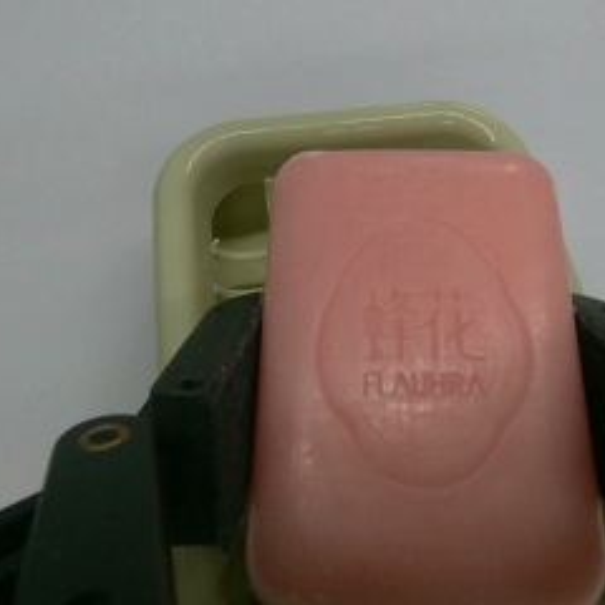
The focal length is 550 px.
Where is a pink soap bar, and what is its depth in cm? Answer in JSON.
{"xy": [424, 502], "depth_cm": 6.7}
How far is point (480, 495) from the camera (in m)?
0.068
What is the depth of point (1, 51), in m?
0.168
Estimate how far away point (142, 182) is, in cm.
15.3
